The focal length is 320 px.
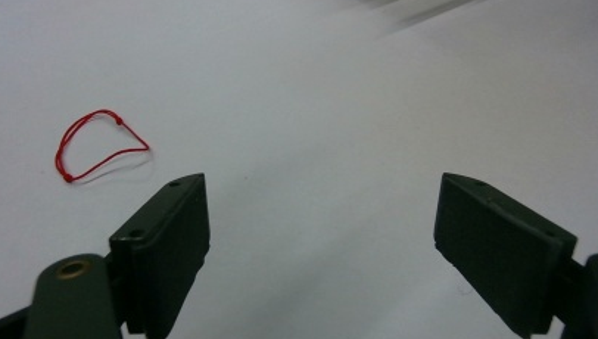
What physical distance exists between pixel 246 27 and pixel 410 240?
22.0 centimetres

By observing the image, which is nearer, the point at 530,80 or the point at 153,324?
the point at 153,324

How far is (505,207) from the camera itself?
3.02 inches

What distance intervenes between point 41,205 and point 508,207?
0.214 meters

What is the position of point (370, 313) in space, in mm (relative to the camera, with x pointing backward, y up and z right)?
(-146, -66, 33)

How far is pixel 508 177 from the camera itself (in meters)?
0.193

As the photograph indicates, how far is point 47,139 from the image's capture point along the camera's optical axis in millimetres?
199

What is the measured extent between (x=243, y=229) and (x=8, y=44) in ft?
0.838

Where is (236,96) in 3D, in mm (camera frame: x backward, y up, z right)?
(-227, 52, -44)

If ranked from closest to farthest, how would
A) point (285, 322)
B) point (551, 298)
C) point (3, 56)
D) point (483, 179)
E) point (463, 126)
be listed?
point (551, 298), point (285, 322), point (483, 179), point (463, 126), point (3, 56)

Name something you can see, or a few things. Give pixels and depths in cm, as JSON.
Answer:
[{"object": "white table", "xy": [315, 103], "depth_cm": 22.4}]

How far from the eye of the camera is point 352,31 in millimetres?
278

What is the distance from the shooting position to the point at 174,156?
195 mm

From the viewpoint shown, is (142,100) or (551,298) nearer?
(551,298)

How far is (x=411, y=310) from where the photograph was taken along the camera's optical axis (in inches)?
5.80

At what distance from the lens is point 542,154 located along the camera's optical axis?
205 millimetres

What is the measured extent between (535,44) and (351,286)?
0.271m

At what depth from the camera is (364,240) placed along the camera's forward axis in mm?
166
